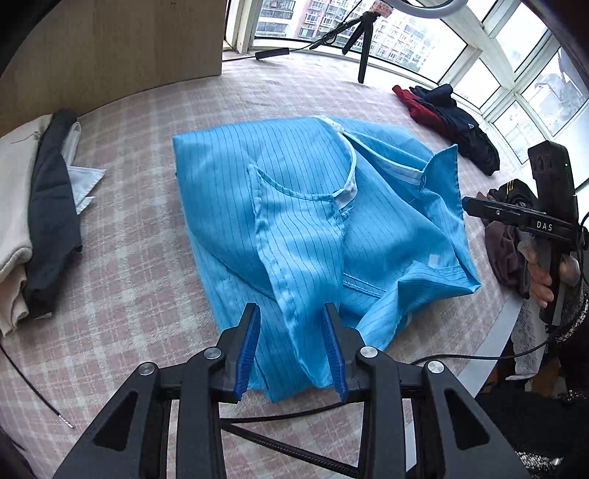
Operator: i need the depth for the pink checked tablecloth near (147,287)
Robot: 15.7 centimeters
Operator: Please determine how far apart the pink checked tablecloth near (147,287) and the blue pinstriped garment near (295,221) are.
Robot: 13.0 centimeters
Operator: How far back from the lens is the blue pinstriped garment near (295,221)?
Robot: 14.2 centimeters
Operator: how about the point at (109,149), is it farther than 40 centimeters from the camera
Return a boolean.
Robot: False
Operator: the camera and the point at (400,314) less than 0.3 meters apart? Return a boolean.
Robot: True
